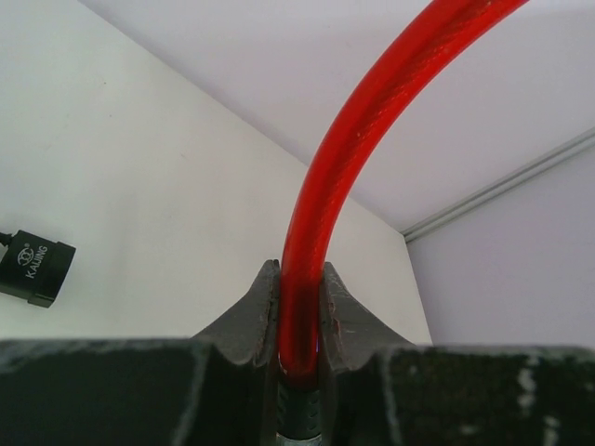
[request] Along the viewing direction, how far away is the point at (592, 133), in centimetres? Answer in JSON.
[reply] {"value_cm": 83.2}
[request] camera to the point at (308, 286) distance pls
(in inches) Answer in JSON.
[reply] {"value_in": 4.3}
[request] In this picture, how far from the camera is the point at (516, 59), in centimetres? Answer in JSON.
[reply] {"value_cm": 69.4}
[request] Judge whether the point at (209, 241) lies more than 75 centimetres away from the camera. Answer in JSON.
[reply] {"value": false}
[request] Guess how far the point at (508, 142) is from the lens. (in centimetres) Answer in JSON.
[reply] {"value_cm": 84.8}
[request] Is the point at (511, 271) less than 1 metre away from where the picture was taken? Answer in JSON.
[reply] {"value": true}
